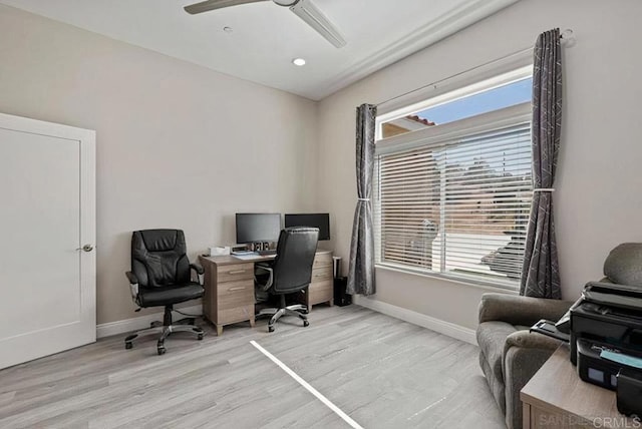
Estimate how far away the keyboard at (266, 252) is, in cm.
354.7
